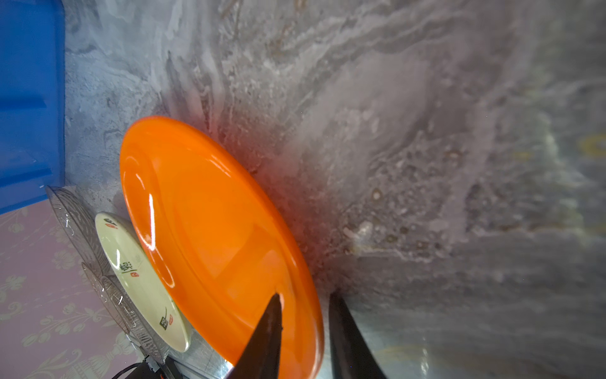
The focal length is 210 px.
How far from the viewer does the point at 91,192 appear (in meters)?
0.264

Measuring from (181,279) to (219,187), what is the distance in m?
0.098

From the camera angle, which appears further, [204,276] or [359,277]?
[204,276]

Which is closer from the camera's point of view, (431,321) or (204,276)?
(431,321)

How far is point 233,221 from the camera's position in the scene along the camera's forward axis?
0.341ft

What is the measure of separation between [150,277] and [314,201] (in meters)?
0.255

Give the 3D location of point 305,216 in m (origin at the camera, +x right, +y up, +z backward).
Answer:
(0.001, -0.012, -0.087)

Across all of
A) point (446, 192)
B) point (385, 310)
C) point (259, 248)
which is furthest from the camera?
point (259, 248)

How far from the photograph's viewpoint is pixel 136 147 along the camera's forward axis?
0.364 ft

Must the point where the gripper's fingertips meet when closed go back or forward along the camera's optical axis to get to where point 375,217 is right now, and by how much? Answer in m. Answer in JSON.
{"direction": "back", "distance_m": 0.024}

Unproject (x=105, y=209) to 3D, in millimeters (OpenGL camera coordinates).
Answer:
(-237, -27, -255)

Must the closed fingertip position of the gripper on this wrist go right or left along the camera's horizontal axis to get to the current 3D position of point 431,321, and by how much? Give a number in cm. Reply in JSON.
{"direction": "right", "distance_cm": 4.4}

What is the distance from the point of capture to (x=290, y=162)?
82 millimetres

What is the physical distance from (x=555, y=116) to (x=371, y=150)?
1.46 inches

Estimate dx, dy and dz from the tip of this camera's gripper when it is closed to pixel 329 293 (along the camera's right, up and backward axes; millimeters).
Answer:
(11, 6, 0)

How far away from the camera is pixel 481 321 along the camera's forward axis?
6.4 cm

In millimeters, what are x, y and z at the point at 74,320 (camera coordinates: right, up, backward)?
(-615, -337, -571)

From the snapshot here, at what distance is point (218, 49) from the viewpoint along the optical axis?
0.269 ft

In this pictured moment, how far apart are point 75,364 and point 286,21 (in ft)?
2.950

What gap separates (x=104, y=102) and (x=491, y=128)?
0.218m

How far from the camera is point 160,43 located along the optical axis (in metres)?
0.099

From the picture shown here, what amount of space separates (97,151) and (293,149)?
0.223 meters

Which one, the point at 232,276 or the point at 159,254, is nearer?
the point at 232,276

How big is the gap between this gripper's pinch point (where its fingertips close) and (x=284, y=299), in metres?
0.013

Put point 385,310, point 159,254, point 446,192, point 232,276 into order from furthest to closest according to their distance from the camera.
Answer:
1. point 159,254
2. point 232,276
3. point 385,310
4. point 446,192

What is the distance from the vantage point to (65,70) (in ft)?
0.562

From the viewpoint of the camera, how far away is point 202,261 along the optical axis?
13.9 cm
